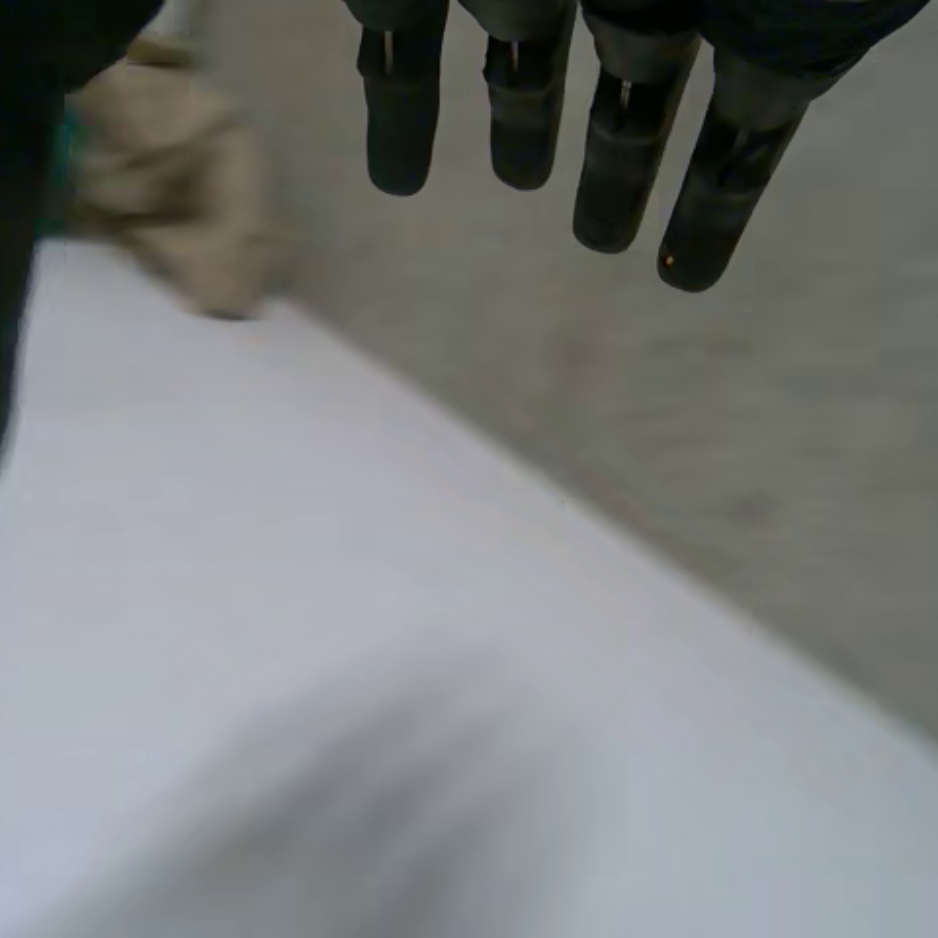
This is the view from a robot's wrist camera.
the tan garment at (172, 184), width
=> I'd put it at 16.9 cm.
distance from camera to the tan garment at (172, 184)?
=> Estimated at 69.8 cm.
